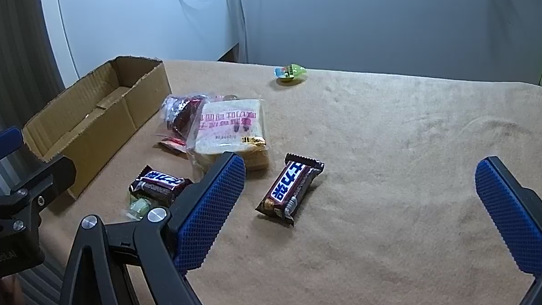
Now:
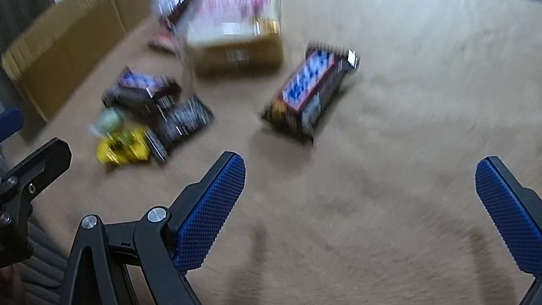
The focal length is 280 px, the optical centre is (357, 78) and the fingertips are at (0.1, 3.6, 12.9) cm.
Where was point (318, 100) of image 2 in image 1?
[295, 196]
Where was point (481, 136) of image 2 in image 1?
[413, 215]
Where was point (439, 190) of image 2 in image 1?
[380, 253]
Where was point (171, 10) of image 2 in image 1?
[176, 118]
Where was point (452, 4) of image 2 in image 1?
[403, 102]
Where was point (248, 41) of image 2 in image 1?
[242, 150]
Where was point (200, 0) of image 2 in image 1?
[199, 111]
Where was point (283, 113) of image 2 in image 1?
[272, 206]
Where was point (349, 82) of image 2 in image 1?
[318, 180]
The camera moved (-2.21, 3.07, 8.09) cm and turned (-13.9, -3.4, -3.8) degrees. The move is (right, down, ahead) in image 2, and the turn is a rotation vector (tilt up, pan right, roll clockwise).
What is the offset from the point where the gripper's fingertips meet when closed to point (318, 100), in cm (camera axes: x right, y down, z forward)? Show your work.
Same point in image 1: (295, 196)
Lens distortion: too large to triangulate
Estimated depth ≈ 16.9 cm
Right of the camera = (x - centre x) * depth / focal length = (318 - 357) * 16.9 / 280 = -2.4 cm
Down from the camera = (y - centre y) * depth / focal length = (100 - 78) * 16.9 / 280 = 1.3 cm
Offset = (right, down, depth) - fingertips = (-2.4, 1.3, 16.9) - (0.1, 3.6, 12.9) = (-2.5, -2.3, 4.0) cm
Between the fingers? no
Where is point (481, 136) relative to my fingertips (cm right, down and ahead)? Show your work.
Same point in image 1: (413, 215)
Lens distortion: large, but it has little effect on this depth
Corrected for the turn = (413, 215) rotated by (13.9, 3.4, 3.8) degrees = (419, 143)
Shift in x = 419 - 481 = -62 px
Pixels from centre = 419 - 357 = 62 px
Depth = (focal length * move right - pixels from centre * move ahead) / shift = (280 * (-2.21) - 62 * 8.09) / (-62) = (-618.8 - 501.58) / (-62) = -1120.38 / (-62) = 18.1 cm
Right of the camera ≈ 8.7 cm
Down from the camera ≈ 4.1 cm
Offset = (right, down, depth) - fingertips = (8.7, 4.1, 18.1) - (0.1, 3.6, 12.9) = (8.6, 0.5, 5.2) cm
Between the fingers? no
